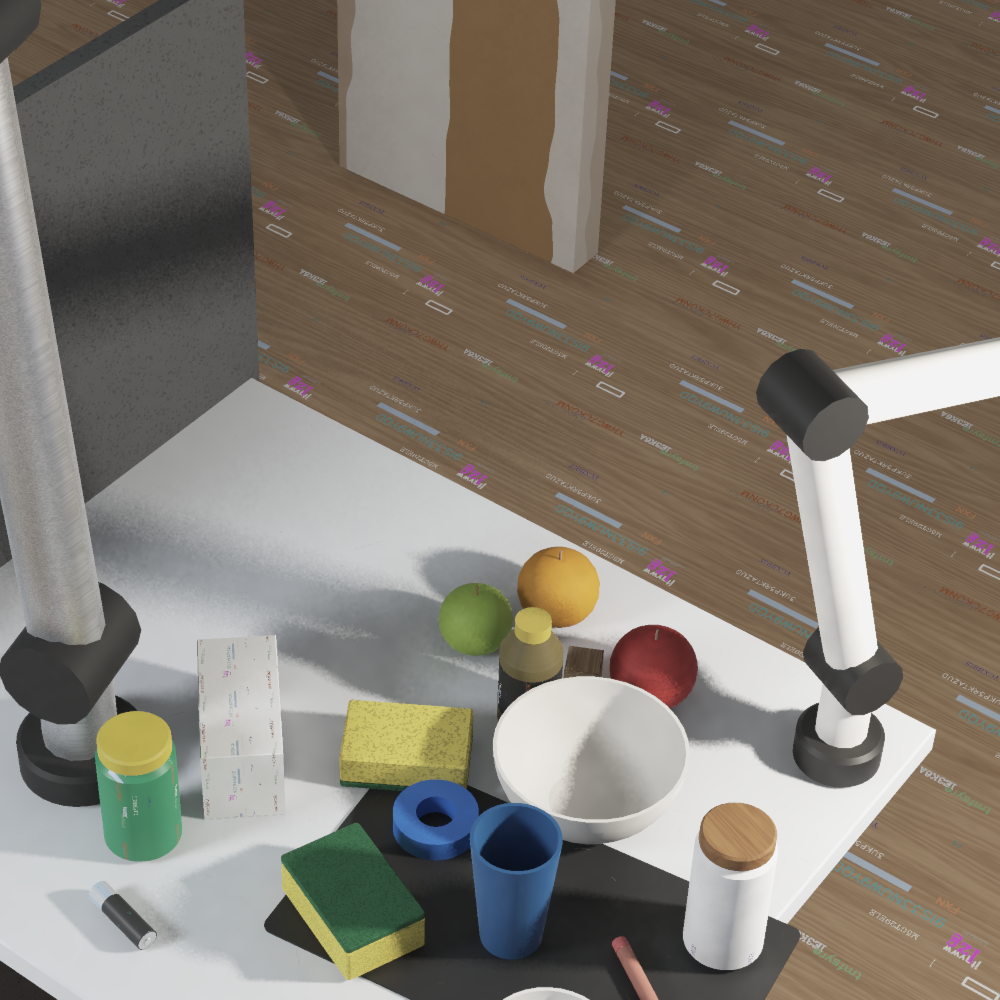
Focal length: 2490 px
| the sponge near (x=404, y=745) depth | 6.7ft. |
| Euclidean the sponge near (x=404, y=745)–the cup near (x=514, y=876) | 0.7ft. |
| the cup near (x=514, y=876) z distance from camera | 6.0ft. |
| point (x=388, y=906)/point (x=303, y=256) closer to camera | Point (x=388, y=906). |
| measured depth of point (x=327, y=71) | 13.8ft. |
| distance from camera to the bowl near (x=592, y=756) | 6.8ft. |
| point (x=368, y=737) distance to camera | 6.7ft. |
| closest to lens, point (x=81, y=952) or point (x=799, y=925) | Point (x=81, y=952). |
